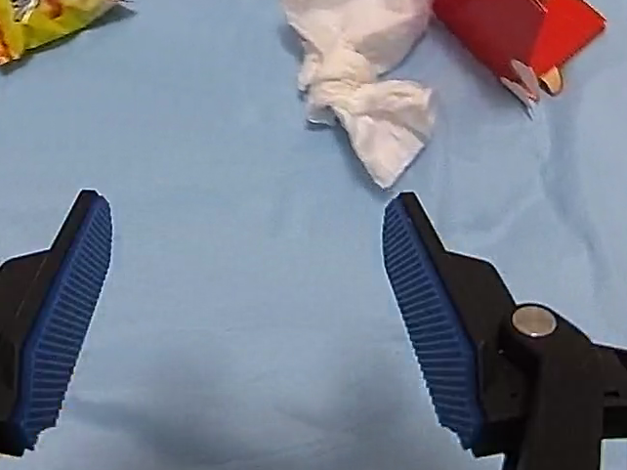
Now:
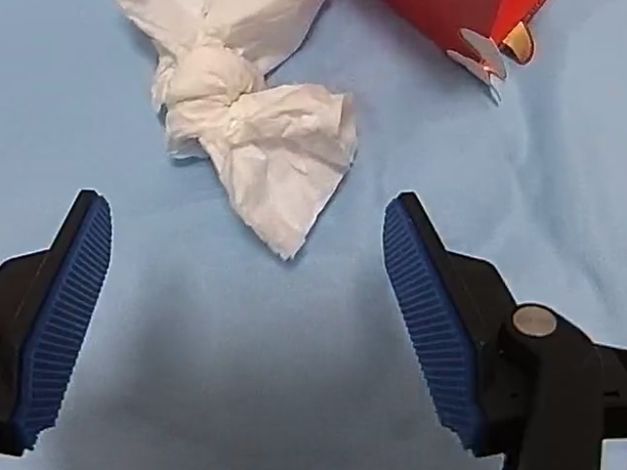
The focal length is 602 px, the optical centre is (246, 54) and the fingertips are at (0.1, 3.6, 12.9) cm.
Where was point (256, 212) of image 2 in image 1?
[366, 157]
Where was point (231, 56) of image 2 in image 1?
[360, 57]
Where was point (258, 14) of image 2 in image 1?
[379, 32]
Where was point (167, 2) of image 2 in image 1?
[317, 18]
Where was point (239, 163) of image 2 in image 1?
[359, 124]
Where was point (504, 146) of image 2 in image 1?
[534, 148]
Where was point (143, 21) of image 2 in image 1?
[301, 27]
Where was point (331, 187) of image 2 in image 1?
[415, 151]
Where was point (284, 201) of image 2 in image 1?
[383, 155]
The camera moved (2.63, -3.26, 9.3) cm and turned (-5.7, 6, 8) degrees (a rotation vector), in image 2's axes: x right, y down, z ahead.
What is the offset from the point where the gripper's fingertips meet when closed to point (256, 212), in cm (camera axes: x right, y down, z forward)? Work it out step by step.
Match in image 1: (366, 157)
Lens distortion: small
Corrected for the turn = (366, 157) rotated by (5.7, -6, -8) degrees = (309, 82)
Parallax in y = 82 - 212 = -130 px
Pixels from centre = 82 - 54 = 28 px
Depth = (focal length · move down - pixels from centre · move ahead) / parallax = (602 · (-3.26) - 28 · 9.3) / (-130) = (-1962.52 - 260.4) / (-130) = -2222.92 / (-130) = 17.1 cm
Right of the camera = (x - centre x) · depth / focal length = (256 - 246) · 17.1 / 602 = 0.3 cm
Down from the camera = (y - centre y) · depth / focal length = (212 - 54) · 17.1 / 602 = 4.5 cm
From the fingertips = (right, down, depth) - fingertips = (0.3, 4.5, 17.1) - (0.1, 3.6, 12.9) = (0.2, 0.9, 4.2) cm
Would the fingertips close on that exact spot? no
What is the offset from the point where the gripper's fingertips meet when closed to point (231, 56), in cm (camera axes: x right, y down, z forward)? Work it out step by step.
Match in image 1: (360, 57)
Lens distortion: small
Corrected for the turn = (360, 57) rotated by (5.7, -6, -8) degrees = (291, -14)
Parallax in y = -14 - 56 = -70 px
Pixels from centre = -14 - 54 = -68 px
Depth = (focal length · move down - pixels from centre · move ahead) / parallax = (602 · (-3.26) - (-68) · 9.3) / (-70) = (-1962.52 - (-632.4)) / (-70) = -1330.12 / (-70) = 19.0 cm
Right of the camera = (x - centre x) · depth / focal length = (231 - 246) · 19.0 / 602 = -0.5 cm
Down from the camera = (y - centre y) · depth / focal length = (56 - 54) · 19.0 / 602 = 0.1 cm
From the fingertips = (right, down, depth) - fingertips = (-0.5, 0.1, 19.0) - (0.1, 3.6, 12.9) = (-0.6, -3.5, 6.1) cm
Would the fingertips close on that exact spot? no
